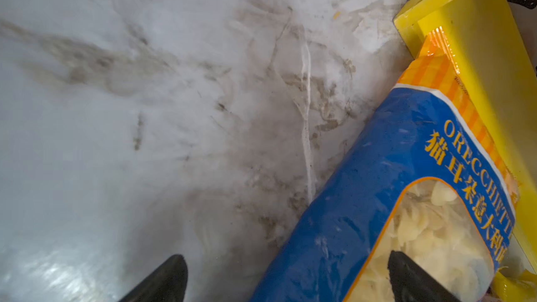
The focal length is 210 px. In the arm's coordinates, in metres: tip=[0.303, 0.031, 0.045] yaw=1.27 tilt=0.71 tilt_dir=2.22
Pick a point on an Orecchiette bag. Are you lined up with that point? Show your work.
Orecchiette bag: at (418, 194)
Where the gripper would land if lowered straight down: (259, 243)
Offset right in the picture: about 0.086 m
Offset up in the picture: about 0.028 m
Picture right, in the arm's axes = (cos(yaw), sin(yaw)) = (cos(1.27), sin(1.27)) = (0.296, 0.955)
Picture up, in the arm's axes = (-sin(yaw), cos(yaw)) = (-0.955, 0.296)
Move = offset right * picture right + offset up * picture up = 0.086 * (0.296, 0.955) + 0.028 * (-0.955, 0.296) = (-0.001, 0.090) m
New position = tip + move = (0.303, 0.031) + (-0.001, 0.090) = (0.302, 0.121) m
Distance to move = sqrt((-0.001)^2 + 0.090^2) = 0.090 m
Lined up (within 0.02 m)? 0.090 >= 0.02, so no
